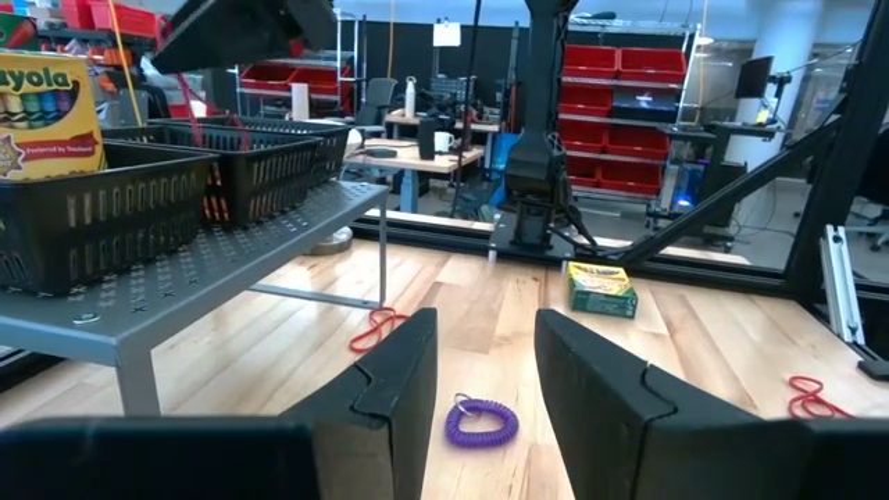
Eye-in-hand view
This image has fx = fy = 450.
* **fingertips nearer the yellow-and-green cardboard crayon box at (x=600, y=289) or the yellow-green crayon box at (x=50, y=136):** yellow-green crayon box
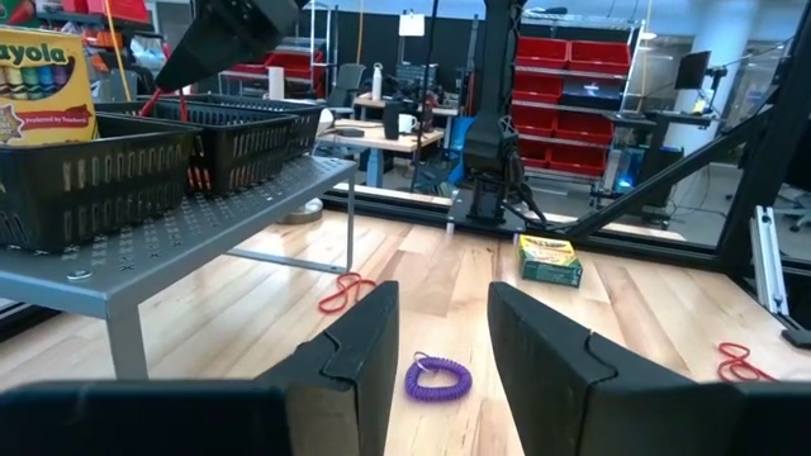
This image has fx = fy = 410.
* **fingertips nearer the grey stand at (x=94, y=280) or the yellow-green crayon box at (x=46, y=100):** grey stand
